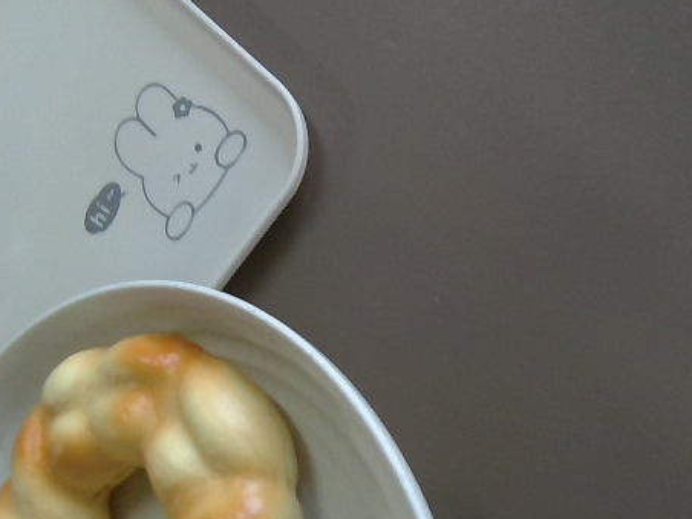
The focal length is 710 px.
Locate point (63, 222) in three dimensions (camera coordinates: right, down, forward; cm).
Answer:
(-13.8, -1.8, 36.3)

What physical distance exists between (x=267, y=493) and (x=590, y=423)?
0.129m

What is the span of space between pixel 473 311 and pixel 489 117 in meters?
0.077

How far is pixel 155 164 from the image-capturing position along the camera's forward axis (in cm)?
34.2

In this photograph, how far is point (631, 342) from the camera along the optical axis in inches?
9.86

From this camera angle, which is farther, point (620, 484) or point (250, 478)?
point (620, 484)

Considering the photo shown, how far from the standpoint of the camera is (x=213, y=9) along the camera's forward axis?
33.5cm

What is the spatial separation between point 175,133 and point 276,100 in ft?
0.178

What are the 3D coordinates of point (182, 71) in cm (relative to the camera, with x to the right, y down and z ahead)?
(-7.4, -8.6, 33.9)

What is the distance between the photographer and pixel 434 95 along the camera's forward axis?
0.289m

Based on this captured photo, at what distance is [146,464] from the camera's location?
20.1 cm

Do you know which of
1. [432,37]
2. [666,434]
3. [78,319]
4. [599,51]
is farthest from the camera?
[432,37]

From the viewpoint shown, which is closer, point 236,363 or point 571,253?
point 236,363

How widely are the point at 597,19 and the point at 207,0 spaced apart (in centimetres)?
17.5

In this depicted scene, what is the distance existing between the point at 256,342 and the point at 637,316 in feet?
0.463

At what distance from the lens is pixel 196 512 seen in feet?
0.620

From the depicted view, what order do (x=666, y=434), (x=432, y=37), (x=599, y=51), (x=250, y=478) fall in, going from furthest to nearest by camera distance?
(x=432, y=37) > (x=599, y=51) > (x=666, y=434) > (x=250, y=478)

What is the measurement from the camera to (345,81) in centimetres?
30.6

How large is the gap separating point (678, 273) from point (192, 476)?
0.178 metres

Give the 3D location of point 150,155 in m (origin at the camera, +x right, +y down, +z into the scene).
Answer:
(-0.091, -0.048, 0.344)

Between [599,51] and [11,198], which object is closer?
[599,51]

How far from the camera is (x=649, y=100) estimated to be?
0.836ft

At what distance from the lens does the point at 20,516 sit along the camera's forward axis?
0.715 feet
